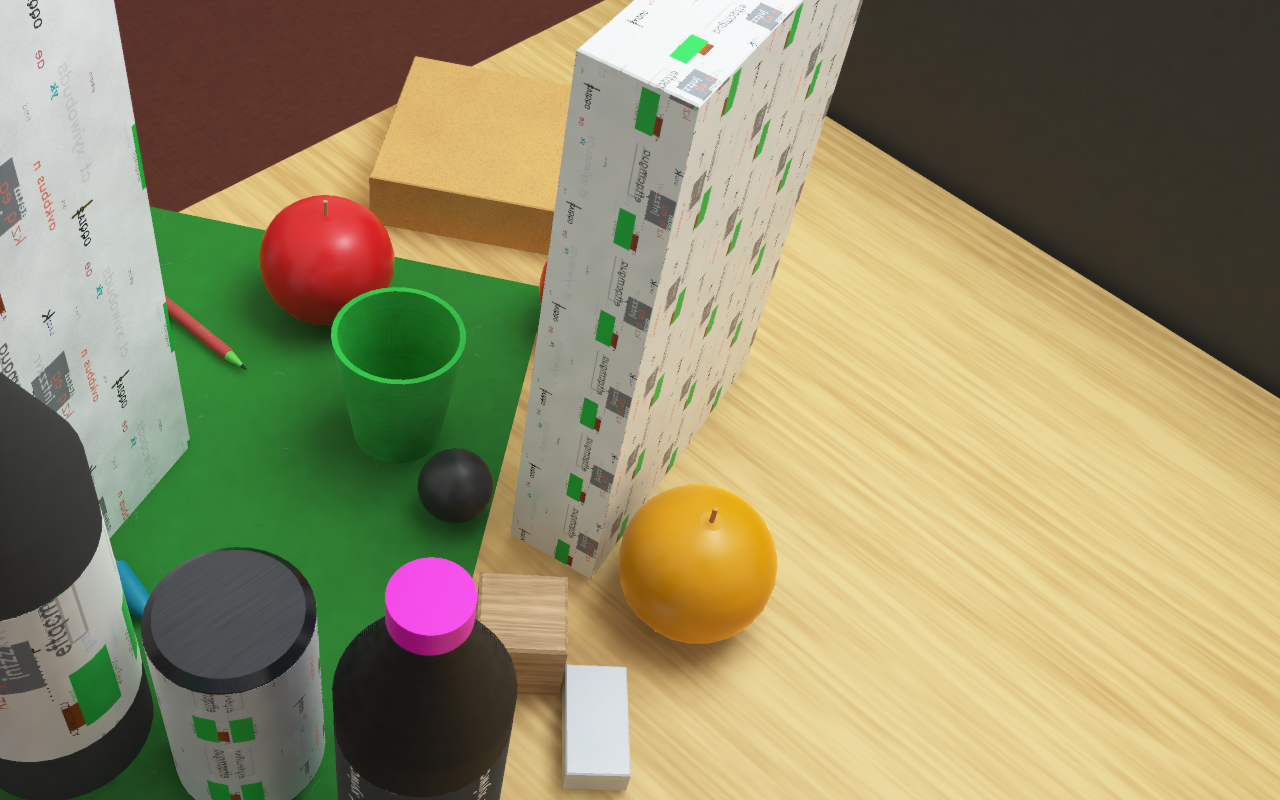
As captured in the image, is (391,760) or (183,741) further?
(183,741)

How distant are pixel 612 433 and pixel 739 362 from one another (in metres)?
0.201

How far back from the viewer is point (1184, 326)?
88.8cm

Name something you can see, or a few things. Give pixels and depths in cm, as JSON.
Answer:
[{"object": "box", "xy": [472, 156], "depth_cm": 83.3}]

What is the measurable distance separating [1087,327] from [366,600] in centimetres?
51.8

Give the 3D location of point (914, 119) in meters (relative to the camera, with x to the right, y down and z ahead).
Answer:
(0.202, -0.206, 0.948)

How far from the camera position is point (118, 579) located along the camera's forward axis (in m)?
0.520

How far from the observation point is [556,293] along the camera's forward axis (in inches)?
21.78

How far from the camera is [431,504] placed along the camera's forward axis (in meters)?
0.671

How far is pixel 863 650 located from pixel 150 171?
5.341ft

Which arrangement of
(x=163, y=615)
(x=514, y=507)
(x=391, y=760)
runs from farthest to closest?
(x=514, y=507)
(x=163, y=615)
(x=391, y=760)

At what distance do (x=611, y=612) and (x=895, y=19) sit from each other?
492 mm

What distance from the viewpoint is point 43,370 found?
54.4 centimetres

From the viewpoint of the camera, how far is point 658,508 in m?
0.638

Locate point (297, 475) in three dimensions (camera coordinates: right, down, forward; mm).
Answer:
(-185, 41, 698)

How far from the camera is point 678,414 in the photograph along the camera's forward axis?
26.94 inches

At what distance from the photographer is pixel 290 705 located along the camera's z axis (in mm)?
518

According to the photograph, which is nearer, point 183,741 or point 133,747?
point 183,741
